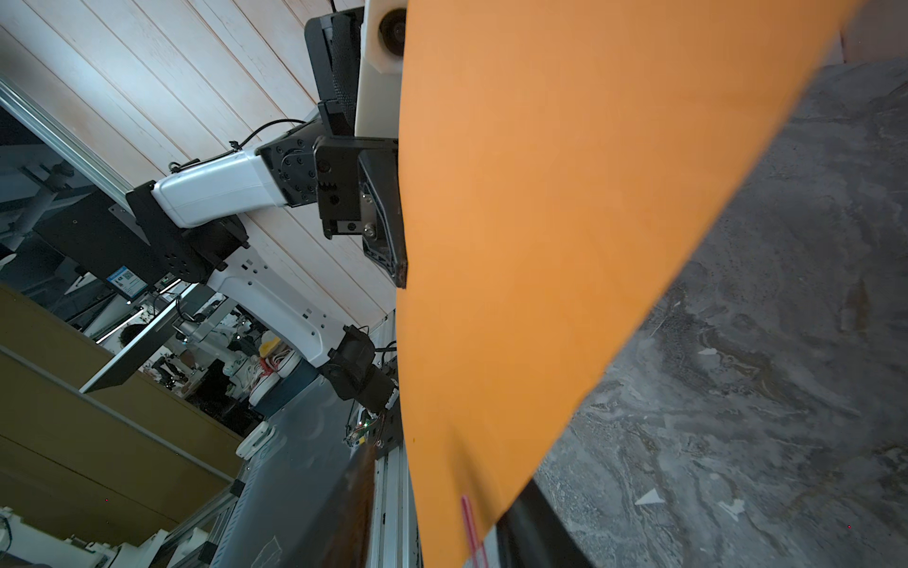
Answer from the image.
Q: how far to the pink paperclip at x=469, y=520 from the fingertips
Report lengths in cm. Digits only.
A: 2
